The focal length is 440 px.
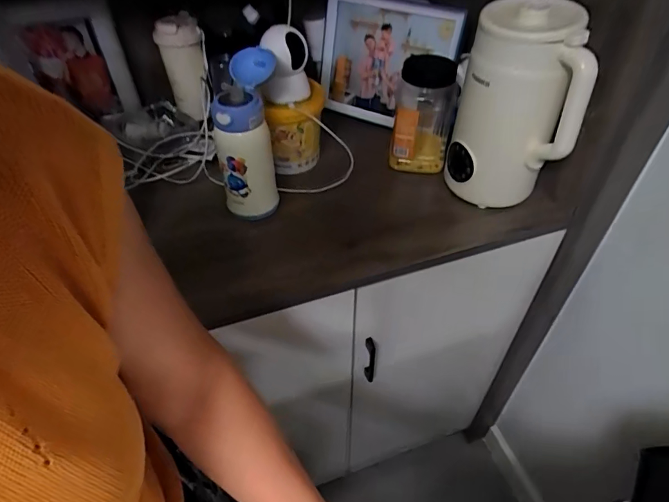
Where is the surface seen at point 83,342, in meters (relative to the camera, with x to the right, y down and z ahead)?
(-0.123, 0.045, 0.217)

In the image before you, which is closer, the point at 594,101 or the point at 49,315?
the point at 49,315

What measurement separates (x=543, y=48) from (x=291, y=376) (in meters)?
0.594

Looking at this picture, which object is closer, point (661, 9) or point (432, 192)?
point (661, 9)

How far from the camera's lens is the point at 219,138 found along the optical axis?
66.3 cm

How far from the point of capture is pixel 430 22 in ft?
2.738

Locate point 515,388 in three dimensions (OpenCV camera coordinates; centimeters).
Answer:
(48.5, 36.7, 118.8)

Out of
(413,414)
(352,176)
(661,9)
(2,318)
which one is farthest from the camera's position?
(413,414)

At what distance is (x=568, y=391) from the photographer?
1047 millimetres

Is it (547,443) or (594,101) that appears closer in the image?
(594,101)

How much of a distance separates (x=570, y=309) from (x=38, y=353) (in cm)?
99.7

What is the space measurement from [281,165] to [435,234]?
29.2cm

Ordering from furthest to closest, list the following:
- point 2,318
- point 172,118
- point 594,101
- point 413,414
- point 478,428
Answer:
point 478,428, point 413,414, point 172,118, point 594,101, point 2,318

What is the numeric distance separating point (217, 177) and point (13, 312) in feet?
2.044

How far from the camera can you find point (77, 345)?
215 millimetres

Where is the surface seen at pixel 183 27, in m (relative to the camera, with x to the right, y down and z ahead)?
(-0.264, -0.392, 0.778)

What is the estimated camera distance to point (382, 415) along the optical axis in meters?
1.017

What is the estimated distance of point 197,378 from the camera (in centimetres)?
33.5

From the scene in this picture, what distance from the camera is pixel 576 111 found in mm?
585

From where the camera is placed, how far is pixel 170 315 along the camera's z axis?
11.93 inches

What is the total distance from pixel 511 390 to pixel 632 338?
1.182ft

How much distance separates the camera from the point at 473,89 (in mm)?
653

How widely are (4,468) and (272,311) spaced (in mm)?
429
